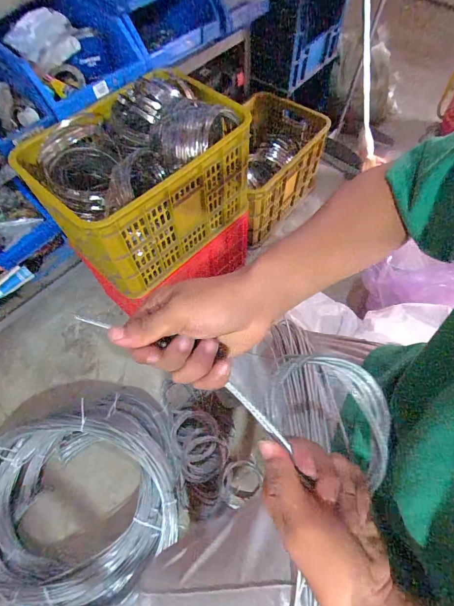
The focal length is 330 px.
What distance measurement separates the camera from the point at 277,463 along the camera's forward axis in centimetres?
24.6

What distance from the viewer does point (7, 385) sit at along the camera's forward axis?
4.380 feet

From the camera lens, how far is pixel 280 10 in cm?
112.0

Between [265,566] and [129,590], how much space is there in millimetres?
711

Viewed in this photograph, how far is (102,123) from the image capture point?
0.831m

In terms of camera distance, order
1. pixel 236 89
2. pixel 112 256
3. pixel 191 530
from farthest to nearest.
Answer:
pixel 236 89 → pixel 191 530 → pixel 112 256

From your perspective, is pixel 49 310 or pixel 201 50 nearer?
pixel 201 50

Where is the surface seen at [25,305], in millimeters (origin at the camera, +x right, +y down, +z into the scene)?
(-788, 11, 1286)

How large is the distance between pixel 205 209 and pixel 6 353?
3.365ft

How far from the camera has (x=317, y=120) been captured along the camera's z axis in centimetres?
139.2

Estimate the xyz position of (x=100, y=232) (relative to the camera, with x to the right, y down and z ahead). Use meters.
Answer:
(-0.275, -0.155, 0.713)

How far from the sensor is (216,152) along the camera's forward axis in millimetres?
789

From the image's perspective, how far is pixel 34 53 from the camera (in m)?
0.883

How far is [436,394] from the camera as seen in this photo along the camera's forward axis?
0.300 metres

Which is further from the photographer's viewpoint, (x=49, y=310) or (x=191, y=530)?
(x=49, y=310)

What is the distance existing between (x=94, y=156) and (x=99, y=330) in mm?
860

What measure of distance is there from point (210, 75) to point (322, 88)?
0.499 metres

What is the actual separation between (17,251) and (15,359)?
0.535 metres

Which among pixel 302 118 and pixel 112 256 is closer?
pixel 112 256

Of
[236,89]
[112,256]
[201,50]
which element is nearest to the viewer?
[112,256]

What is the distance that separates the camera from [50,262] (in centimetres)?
123.9

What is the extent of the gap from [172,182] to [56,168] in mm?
284

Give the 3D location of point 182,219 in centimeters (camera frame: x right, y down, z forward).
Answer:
(-12.2, -23.0, 90.2)
